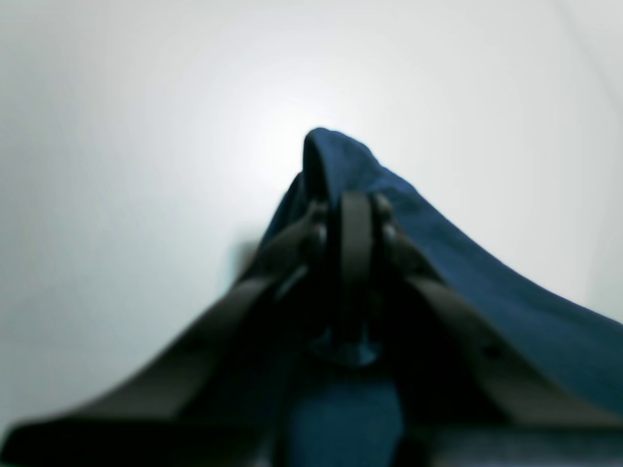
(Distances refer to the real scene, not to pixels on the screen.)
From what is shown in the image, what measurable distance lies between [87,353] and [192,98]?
114 millimetres

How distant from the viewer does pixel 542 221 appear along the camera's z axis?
0.712 ft

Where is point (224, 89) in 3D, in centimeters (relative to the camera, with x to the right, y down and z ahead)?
(-4.1, -6.8, 17.1)

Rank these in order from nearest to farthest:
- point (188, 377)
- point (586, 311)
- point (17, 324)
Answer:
point (188, 377), point (17, 324), point (586, 311)

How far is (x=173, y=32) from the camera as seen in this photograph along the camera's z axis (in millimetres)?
168

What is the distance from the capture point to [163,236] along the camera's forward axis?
0.15m

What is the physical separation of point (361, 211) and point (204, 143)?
0.09 meters

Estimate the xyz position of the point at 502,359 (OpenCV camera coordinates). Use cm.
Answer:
(3.4, 2.2, 6.0)

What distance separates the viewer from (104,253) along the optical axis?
5.73 inches

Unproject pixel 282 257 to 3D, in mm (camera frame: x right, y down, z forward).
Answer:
(-7, 6, 91)

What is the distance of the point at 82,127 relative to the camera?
15.1 centimetres

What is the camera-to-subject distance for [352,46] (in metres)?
0.20

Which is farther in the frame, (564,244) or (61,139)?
(564,244)

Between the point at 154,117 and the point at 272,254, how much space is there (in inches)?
4.14

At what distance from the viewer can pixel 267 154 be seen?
0.17 m

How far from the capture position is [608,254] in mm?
227

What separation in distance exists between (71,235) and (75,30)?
87 millimetres

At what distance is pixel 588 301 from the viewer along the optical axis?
0.702ft

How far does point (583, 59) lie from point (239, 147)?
0.884ft

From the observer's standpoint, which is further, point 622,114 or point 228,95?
point 622,114

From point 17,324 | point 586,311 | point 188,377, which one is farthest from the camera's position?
point 586,311

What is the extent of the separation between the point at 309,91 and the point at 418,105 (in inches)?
2.65

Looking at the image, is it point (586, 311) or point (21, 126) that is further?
point (586, 311)
